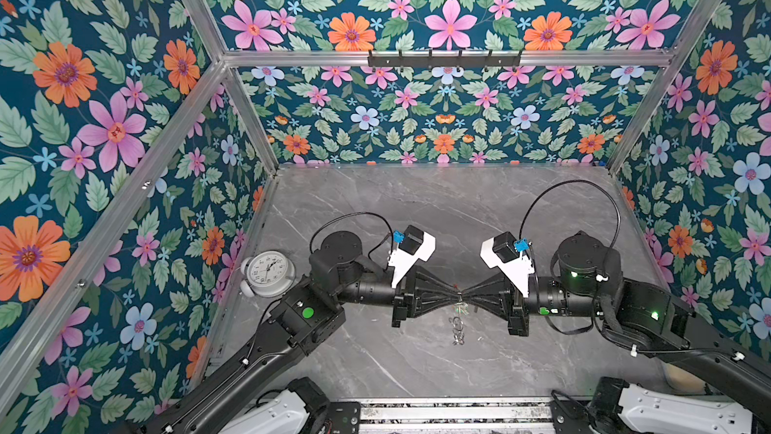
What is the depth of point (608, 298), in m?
0.448
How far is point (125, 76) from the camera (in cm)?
67.6
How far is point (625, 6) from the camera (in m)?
0.862
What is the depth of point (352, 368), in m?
0.829
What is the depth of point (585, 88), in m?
1.043
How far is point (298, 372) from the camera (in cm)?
82.7
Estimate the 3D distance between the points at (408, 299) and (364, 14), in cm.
69.8
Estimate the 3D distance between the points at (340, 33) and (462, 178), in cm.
57.8
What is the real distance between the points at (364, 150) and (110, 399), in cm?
85.7
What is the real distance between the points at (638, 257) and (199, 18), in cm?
130.4
